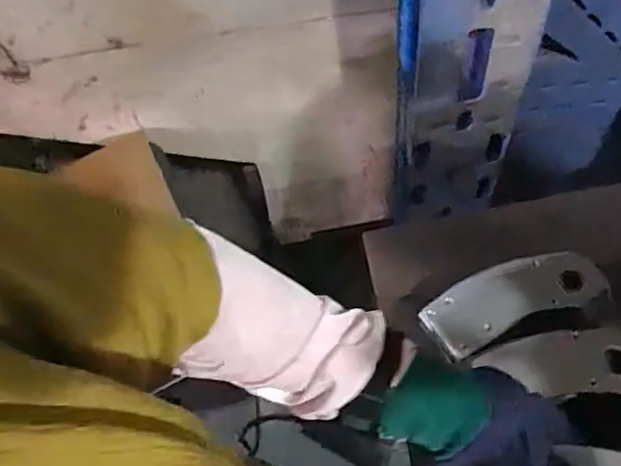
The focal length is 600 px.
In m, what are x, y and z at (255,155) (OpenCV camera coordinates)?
(-0.098, -0.144, 1.123)

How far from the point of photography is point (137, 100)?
930 mm

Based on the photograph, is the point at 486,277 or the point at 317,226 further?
the point at 317,226

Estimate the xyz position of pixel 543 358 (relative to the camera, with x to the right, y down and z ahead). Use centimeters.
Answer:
(21.2, 11.4, 53.5)

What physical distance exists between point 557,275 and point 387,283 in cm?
18.8

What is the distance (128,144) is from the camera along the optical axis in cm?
100.1

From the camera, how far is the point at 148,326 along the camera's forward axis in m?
0.37

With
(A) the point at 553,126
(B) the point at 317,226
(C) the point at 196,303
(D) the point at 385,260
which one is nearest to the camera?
(C) the point at 196,303

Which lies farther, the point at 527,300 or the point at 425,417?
the point at 527,300

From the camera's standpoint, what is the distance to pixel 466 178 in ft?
2.98

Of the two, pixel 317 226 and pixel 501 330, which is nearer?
pixel 501 330

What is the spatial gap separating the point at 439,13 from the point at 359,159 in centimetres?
54.5

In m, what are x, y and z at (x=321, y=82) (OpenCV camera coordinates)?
(0.019, -0.239, 0.947)

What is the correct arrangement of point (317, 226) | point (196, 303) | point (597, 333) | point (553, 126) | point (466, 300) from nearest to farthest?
point (196, 303) < point (597, 333) < point (466, 300) < point (553, 126) < point (317, 226)

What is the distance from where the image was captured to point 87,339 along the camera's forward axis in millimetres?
308

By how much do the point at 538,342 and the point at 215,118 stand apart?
0.66 m

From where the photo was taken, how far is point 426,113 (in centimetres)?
78.0

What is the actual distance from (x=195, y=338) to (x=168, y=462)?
142 millimetres

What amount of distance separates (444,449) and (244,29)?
0.63 m

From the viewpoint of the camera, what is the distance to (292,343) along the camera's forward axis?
420 millimetres

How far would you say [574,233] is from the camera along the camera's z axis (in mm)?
677

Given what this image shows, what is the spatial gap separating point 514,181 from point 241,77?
0.57 meters

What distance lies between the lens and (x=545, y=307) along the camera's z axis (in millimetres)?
573
